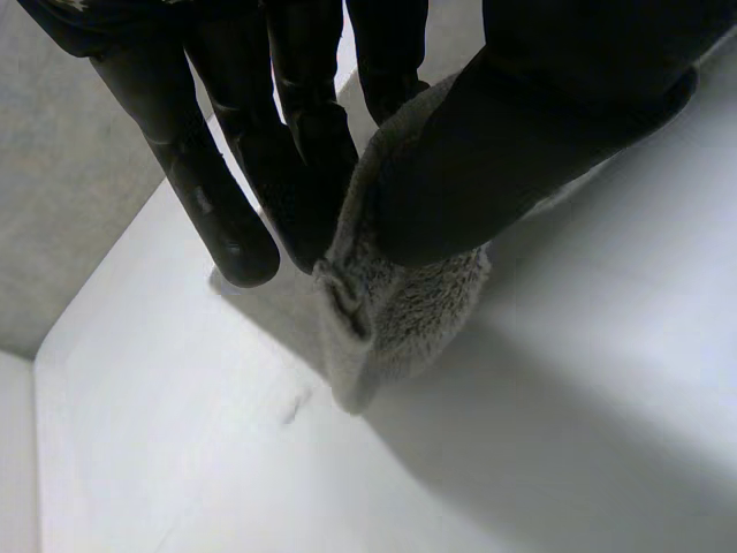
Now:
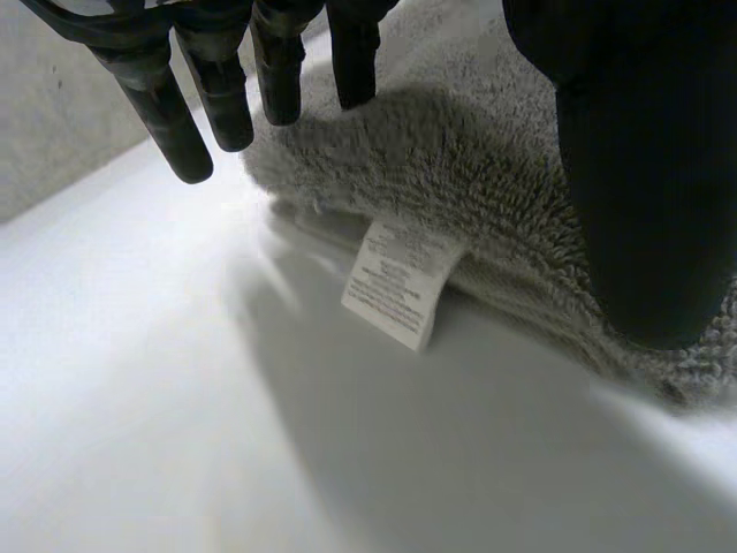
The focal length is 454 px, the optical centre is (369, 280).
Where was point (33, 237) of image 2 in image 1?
[143, 252]
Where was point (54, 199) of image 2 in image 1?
[136, 223]
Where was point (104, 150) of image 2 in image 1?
[155, 172]
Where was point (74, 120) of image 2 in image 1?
[127, 156]
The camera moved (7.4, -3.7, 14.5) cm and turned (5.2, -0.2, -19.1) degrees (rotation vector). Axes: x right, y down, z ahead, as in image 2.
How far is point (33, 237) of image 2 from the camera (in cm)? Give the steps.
In image 1: (143, 252)
Lens distortion: small
With the camera's turn undone = (143, 252) rotated by (-5.2, 0.2, 19.1) degrees = (162, 221)
Shift in x = 162 − 33 = 129 px
Pixels from centre = 162 − 369 = -207 px
Depth = (focal length × move right − pixels from centre × move ahead) / shift = (454 × 7.4 − (-207) × 14.5) / 129 = (3359.6 − (-3001.5)) / 129 = 6361.1 / 129 = 49.3 cm
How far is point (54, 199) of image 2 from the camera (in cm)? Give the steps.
In image 1: (136, 223)
Lens distortion: small
With the camera's turn undone = (136, 223) rotated by (-5.2, 0.2, 19.1) degrees = (166, 192)
Shift in x = 166 − 54 = 112 px
Pixels from centre = 166 − 369 = -203 px
Depth = (focal length × move right − pixels from centre × move ahead) / shift = (454 × 7.4 − (-203) × 14.5) / 112 = (3359.6 − (-2943.5)) / 112 = 6303.1 / 112 = 56.3 cm
